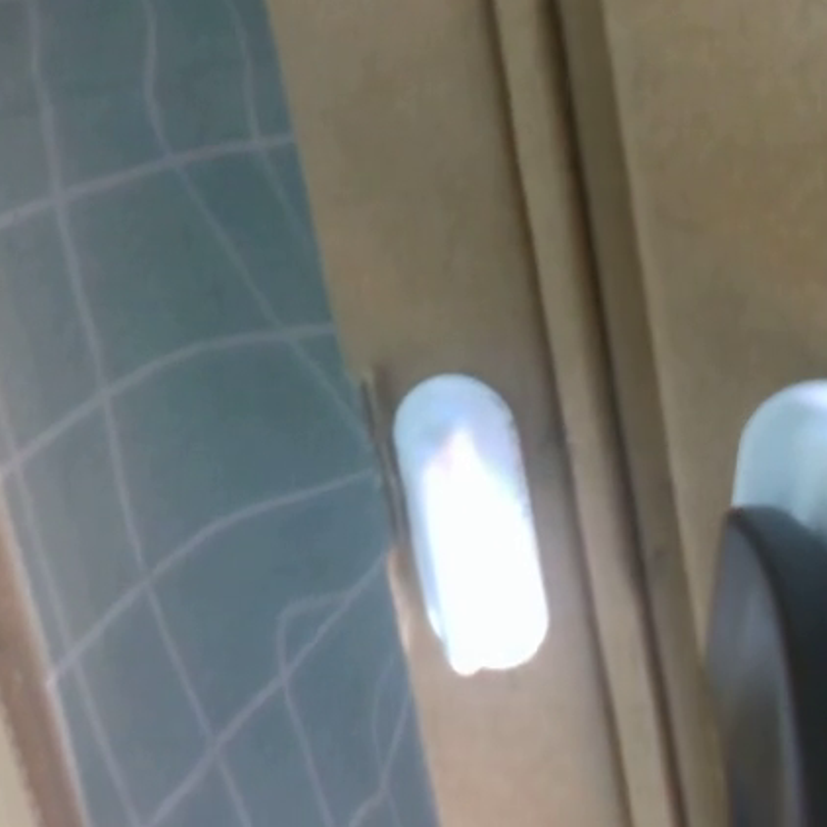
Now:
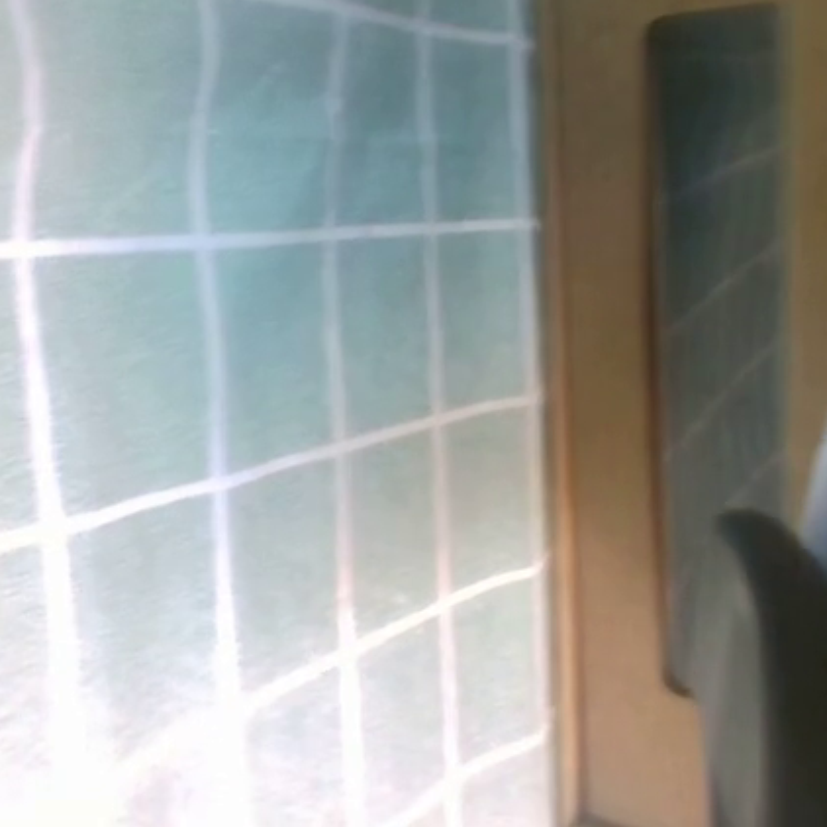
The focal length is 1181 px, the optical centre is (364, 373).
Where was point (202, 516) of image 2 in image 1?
out of view
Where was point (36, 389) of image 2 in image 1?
out of view
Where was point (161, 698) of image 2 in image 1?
out of view
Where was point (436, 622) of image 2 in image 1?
out of view
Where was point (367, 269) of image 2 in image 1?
out of view
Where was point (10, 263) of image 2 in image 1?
out of view
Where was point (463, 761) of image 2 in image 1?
out of view
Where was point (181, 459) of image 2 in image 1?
out of view
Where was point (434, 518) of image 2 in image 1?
out of view
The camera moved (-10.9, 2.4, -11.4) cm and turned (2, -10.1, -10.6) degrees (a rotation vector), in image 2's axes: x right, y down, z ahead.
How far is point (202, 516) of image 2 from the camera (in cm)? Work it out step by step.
Match in image 1: out of view, so can't triangulate
Depth by eye ≈ 23.1 cm
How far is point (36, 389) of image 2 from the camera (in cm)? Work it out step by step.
Match in image 1: out of view, so can't triangulate
Depth by eye ≈ 20.0 cm
